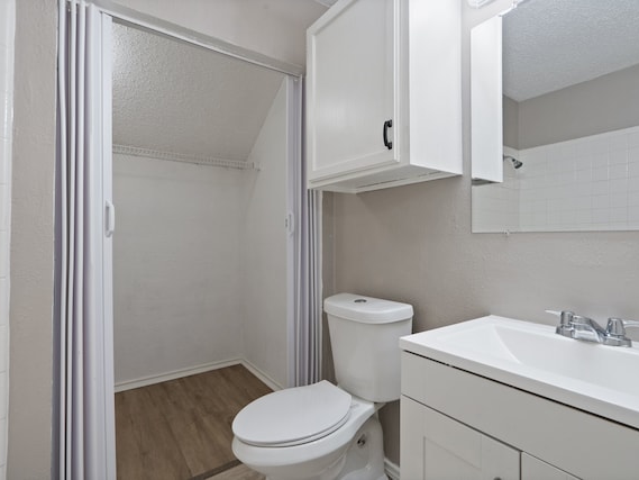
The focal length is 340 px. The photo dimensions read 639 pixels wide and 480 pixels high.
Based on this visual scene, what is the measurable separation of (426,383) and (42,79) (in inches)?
59.6

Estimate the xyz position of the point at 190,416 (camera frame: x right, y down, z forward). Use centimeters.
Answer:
(-80, 109, 208)

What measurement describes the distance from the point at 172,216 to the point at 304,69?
1572 millimetres

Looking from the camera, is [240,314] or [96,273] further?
[240,314]

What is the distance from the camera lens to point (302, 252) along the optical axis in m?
1.79

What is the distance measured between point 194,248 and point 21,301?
1661 millimetres

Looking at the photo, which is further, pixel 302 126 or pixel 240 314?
pixel 240 314

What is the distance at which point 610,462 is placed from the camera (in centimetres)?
56

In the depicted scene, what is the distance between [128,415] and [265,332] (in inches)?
38.5

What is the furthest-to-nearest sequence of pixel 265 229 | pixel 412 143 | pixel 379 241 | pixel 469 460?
pixel 265 229
pixel 379 241
pixel 412 143
pixel 469 460

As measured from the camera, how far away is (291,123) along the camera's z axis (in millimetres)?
1781

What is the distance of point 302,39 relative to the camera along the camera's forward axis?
1705 mm

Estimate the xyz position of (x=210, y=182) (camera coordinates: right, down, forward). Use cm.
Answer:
(-91, -48, 280)

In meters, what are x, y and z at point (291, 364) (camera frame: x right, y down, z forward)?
(-0.15, 0.65, 1.76)

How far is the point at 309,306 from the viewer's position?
5.91ft

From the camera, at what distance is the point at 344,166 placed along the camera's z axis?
1302 millimetres

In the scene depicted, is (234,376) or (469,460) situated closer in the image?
(469,460)

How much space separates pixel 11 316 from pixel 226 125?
184 cm

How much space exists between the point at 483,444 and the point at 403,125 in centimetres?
89

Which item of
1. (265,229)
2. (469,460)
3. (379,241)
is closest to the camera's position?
(469,460)

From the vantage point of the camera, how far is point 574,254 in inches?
38.6

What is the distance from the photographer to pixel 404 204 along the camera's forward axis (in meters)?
1.48

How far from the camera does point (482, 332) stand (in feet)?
3.38
